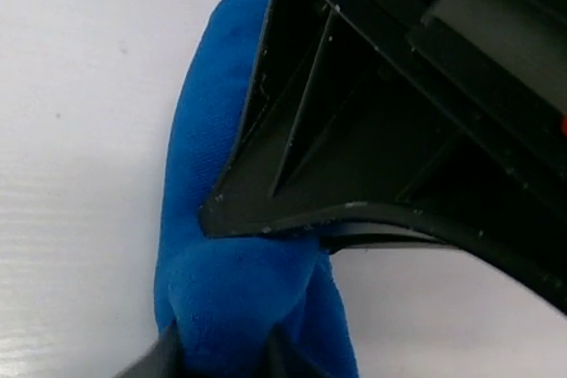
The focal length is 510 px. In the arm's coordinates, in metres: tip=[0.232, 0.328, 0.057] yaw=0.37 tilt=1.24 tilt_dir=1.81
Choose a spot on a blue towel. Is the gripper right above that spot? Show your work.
Blue towel: pixel (240, 295)
Where the gripper would land: (223, 321)
Offset right in the picture ~ -0.005 m (measured parallel to the ground, though from here the point appears right of the landing spot)
Offset up in the picture ~ 0.000 m
Picture right, in the arm's axes = (cos(yaw), sin(yaw)) = (cos(0.37), sin(0.37)) = (0.932, 0.362)
Picture up, in the arm's axes = (-sin(yaw), cos(yaw)) = (-0.362, 0.932)
Move = offset right * picture right + offset up * picture up = -0.005 * (0.932, 0.362) + 0.000 * (-0.362, 0.932) = (-0.005, -0.002) m
Goal = tip + move = (0.232, 0.328) + (-0.005, -0.002) = (0.227, 0.326) m
Distance to move = sqrt((-0.005)**2 + (-0.002)**2) = 0.005 m
Lined up (within 0.02 m)? 0.005 < 0.02, so yes
